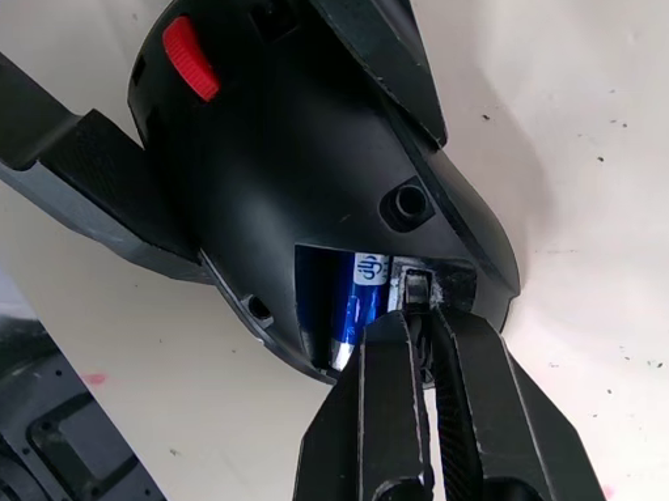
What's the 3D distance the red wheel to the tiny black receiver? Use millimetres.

63 mm

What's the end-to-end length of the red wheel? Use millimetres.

17 mm

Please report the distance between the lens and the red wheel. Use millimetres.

99 mm

